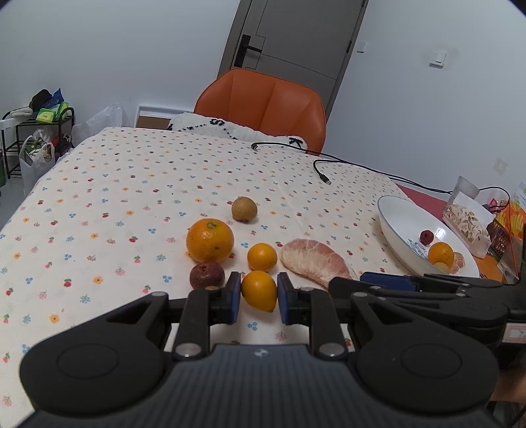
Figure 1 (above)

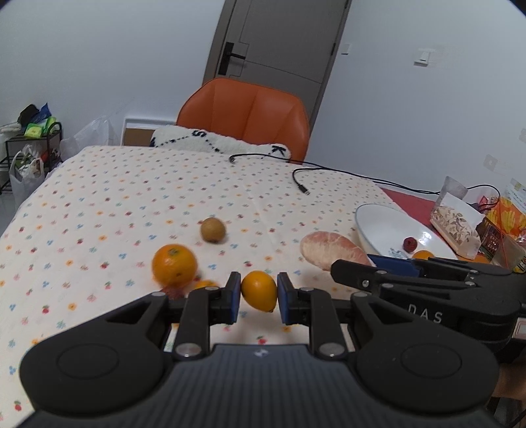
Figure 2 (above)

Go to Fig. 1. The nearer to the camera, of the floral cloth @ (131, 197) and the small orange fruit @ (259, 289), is the small orange fruit.
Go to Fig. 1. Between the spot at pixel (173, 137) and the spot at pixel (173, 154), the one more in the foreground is the spot at pixel (173, 154).
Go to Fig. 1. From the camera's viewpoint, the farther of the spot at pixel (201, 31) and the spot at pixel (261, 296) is the spot at pixel (201, 31).
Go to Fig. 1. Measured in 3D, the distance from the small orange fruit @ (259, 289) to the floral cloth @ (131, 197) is 185 mm.
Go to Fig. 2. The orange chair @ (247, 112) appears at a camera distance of 860 mm.
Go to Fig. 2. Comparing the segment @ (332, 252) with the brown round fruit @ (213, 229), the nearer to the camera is the segment.
